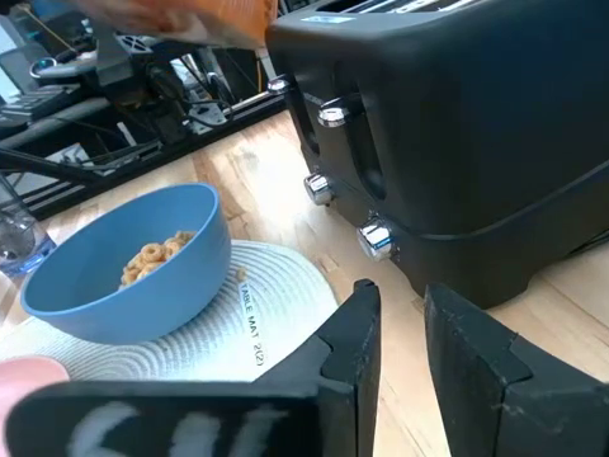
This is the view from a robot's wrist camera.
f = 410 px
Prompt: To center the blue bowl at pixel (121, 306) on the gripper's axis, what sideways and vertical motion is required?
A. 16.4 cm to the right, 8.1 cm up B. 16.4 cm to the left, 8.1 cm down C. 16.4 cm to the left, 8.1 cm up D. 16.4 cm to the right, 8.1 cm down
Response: B.

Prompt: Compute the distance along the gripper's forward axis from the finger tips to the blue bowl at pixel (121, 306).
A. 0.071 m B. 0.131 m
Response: B.

